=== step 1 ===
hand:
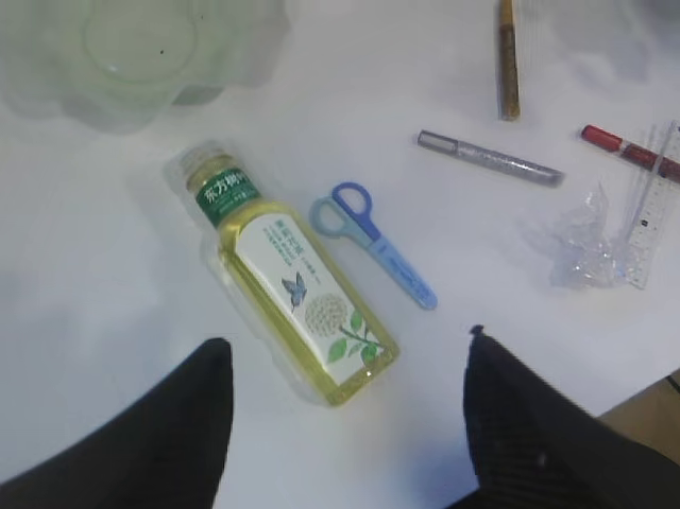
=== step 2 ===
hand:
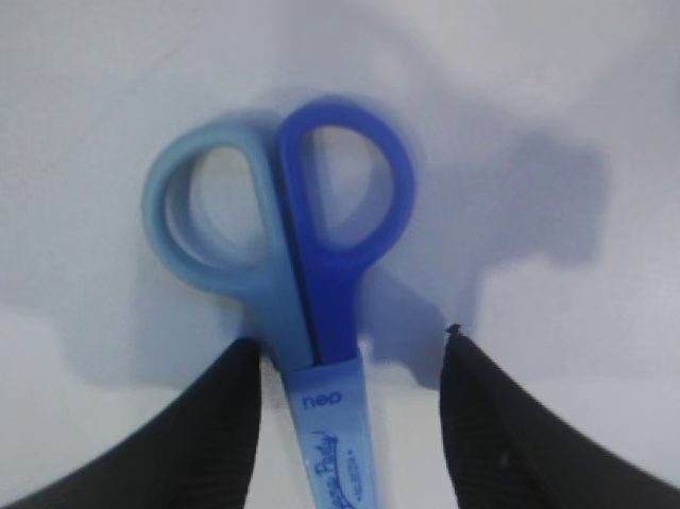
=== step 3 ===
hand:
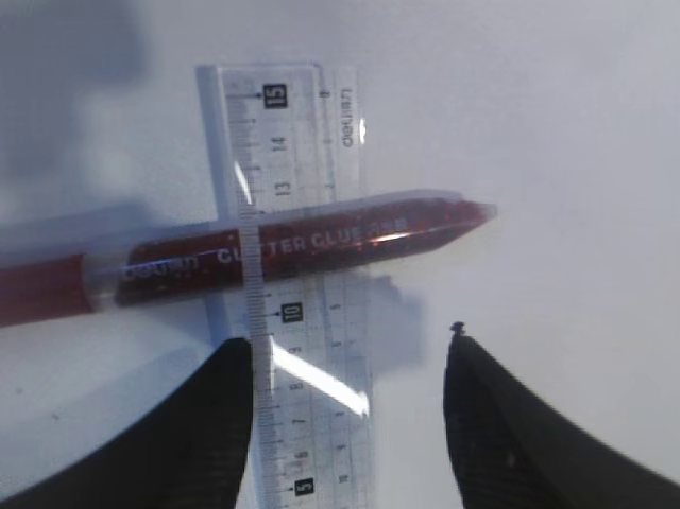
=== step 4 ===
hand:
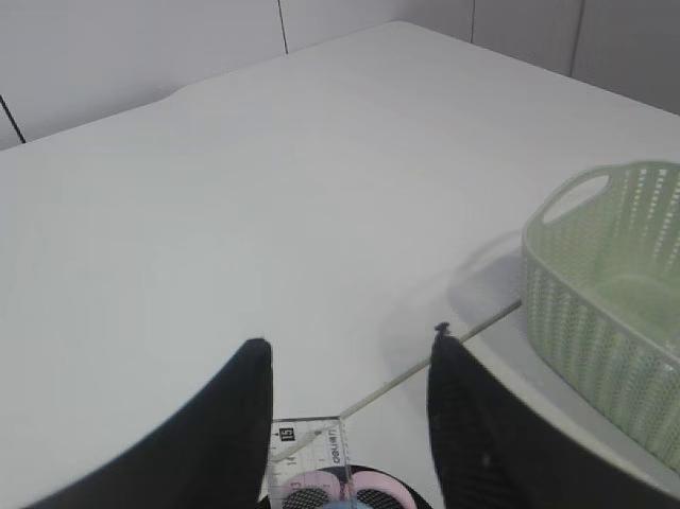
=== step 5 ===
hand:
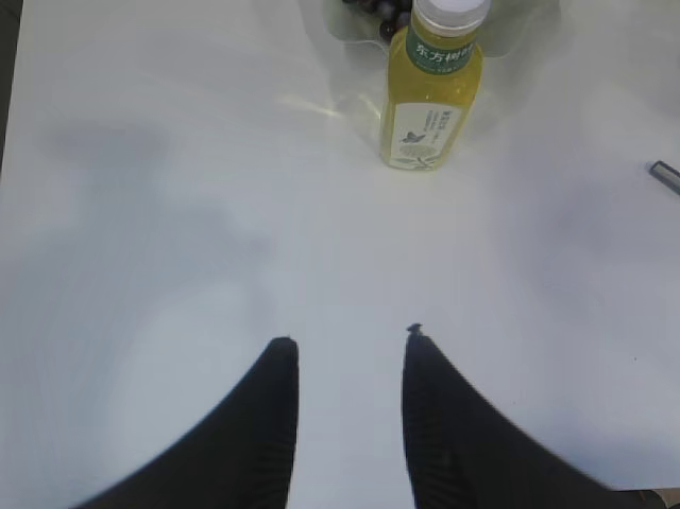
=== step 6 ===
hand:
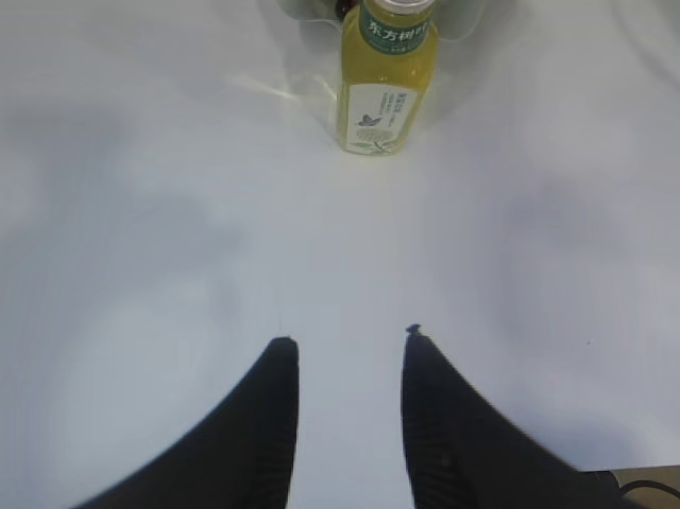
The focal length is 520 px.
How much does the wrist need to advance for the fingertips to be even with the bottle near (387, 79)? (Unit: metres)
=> 0.237 m or so.
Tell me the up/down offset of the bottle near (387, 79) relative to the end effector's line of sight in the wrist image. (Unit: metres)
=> Looks like 0.048 m up.
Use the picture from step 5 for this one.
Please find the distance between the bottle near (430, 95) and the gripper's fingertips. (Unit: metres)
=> Close to 0.253 m.
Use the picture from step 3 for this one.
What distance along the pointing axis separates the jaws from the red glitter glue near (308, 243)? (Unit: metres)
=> About 0.011 m, forward only.
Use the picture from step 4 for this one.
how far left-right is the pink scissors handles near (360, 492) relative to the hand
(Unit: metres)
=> Roughly 0.005 m to the right.
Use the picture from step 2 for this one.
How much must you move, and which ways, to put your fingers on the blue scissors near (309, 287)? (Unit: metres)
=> 0.009 m to the left, 0.024 m up and 0.004 m back, gripper frame.
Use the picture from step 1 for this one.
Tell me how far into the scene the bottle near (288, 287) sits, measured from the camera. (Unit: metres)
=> Estimated at 0.336 m.
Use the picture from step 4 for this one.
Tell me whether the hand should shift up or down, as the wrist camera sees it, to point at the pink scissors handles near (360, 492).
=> Shift down.
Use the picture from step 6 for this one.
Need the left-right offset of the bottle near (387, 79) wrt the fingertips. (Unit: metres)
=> Approximately 0.025 m to the right.
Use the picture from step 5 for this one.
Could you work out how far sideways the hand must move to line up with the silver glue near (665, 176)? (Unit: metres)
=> About 0.272 m to the right, I think.
